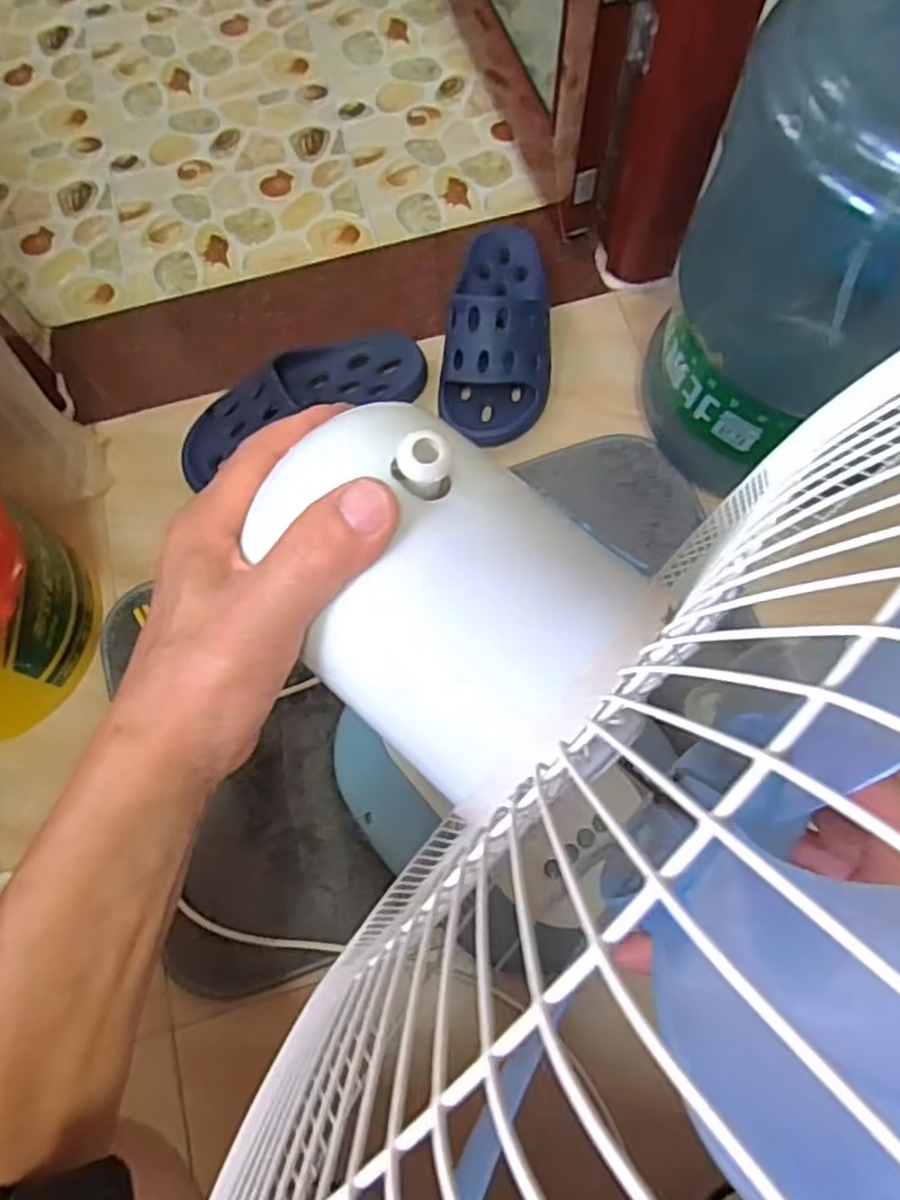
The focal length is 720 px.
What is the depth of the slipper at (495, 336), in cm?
77.9
